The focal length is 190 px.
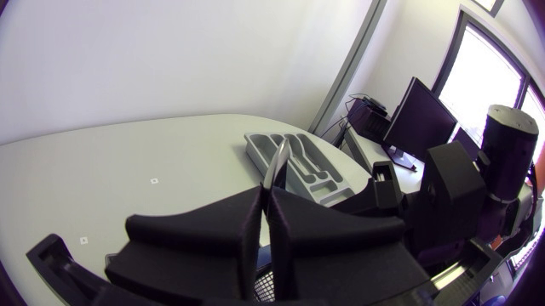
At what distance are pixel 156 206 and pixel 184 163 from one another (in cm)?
15.8

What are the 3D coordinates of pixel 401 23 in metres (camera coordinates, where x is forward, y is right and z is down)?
(1.399, 1.469, -1.240)

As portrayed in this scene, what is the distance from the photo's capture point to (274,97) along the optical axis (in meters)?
0.955

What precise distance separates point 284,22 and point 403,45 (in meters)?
1.646

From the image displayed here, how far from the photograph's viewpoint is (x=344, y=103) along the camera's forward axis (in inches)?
55.39

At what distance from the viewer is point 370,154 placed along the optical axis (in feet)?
3.397

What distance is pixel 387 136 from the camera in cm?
101.5

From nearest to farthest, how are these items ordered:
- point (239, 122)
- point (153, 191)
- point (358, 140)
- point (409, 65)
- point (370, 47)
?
point (153, 191) → point (239, 122) → point (358, 140) → point (370, 47) → point (409, 65)

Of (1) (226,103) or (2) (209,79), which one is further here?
(1) (226,103)

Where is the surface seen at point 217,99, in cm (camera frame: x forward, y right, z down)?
(74.2, -18.7, -15.8)

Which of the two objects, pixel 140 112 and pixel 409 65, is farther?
pixel 409 65

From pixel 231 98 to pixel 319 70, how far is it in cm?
58.2

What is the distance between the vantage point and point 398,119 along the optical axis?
954mm

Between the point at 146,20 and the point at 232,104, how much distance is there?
0.493 metres

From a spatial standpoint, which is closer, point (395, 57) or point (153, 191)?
point (153, 191)

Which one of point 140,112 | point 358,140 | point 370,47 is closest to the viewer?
point 140,112

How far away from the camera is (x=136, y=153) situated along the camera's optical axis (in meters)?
0.441

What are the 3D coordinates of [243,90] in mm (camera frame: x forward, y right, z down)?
(801, -91, -205)

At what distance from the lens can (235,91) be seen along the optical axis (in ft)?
2.548

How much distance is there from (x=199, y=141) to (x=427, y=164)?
0.586 metres

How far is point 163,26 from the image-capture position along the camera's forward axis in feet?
1.431

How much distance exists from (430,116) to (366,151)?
1.808 feet

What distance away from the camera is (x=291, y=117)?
46.26 inches
